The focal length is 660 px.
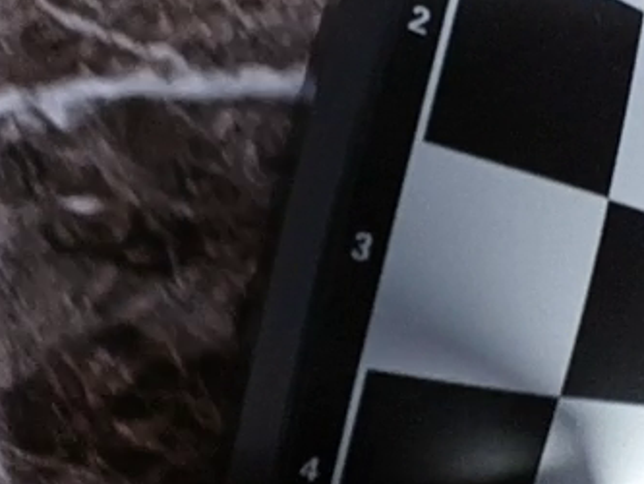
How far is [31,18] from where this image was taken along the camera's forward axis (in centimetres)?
9.0

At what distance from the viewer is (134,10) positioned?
0.307 feet

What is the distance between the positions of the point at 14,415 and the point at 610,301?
9.8cm

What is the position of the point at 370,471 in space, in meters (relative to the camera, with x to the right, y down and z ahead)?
(0.007, 0.035, 0.097)

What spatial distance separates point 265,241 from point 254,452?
31 millimetres

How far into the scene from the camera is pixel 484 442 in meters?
0.099

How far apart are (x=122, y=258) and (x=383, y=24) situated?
5.2cm

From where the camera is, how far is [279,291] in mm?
94

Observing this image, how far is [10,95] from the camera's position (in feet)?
0.299

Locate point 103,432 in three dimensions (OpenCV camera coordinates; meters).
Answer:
(-0.035, 0.030, 0.098)

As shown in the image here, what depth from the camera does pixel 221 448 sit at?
101 millimetres

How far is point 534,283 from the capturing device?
0.327 feet

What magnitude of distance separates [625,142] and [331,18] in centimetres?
5.2

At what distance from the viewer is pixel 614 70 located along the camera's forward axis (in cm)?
10.0

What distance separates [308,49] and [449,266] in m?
0.039

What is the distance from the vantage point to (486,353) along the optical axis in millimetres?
99

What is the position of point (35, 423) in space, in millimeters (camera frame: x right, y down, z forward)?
(-46, 28, 96)
